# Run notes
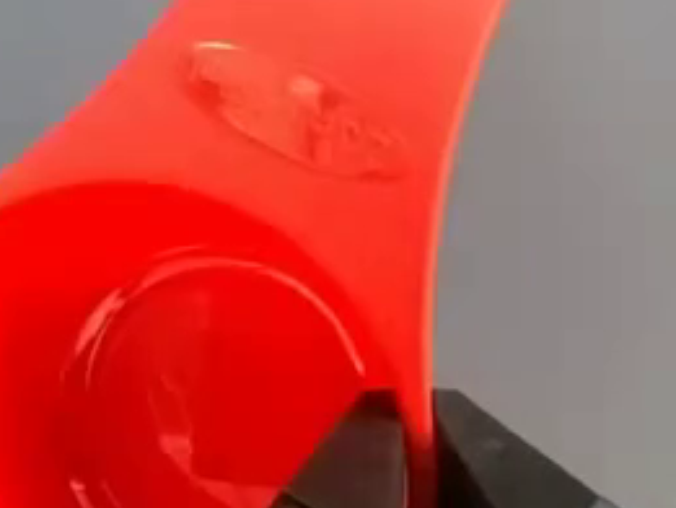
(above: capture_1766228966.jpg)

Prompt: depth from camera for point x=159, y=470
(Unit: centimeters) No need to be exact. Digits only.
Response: 13

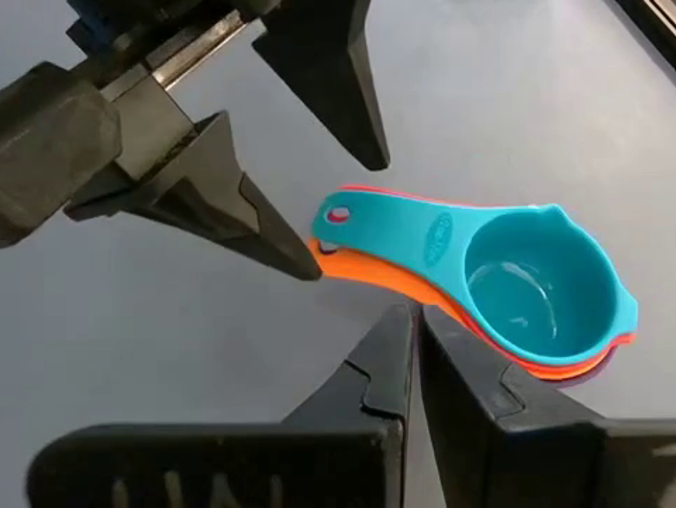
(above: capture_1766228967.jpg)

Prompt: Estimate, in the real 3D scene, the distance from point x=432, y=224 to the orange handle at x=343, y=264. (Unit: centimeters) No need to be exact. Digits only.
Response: 4

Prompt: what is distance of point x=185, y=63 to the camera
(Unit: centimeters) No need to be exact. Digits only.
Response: 14

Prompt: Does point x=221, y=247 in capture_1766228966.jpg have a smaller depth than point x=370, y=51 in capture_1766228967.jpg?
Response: yep

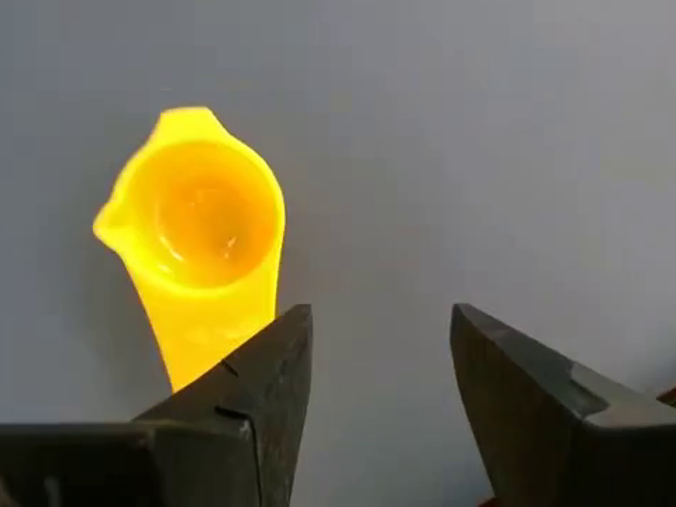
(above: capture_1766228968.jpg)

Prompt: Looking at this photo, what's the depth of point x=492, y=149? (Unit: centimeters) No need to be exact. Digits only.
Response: 20

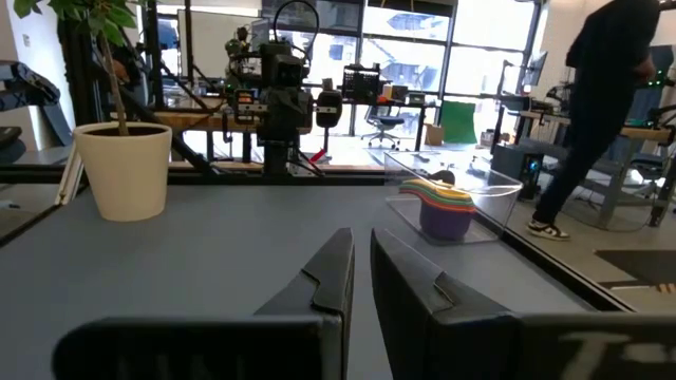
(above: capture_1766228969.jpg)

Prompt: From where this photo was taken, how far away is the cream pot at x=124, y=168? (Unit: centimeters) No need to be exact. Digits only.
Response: 47

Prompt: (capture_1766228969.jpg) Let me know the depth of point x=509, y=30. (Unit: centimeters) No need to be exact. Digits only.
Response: 485

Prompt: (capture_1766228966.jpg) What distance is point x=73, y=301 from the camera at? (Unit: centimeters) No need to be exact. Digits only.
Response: 13

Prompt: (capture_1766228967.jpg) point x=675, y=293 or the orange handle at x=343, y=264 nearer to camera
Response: orange handle at x=343, y=264

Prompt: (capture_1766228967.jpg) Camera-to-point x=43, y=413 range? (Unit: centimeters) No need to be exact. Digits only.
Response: 21

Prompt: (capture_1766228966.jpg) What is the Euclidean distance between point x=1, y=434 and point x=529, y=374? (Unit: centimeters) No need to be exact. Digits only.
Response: 13

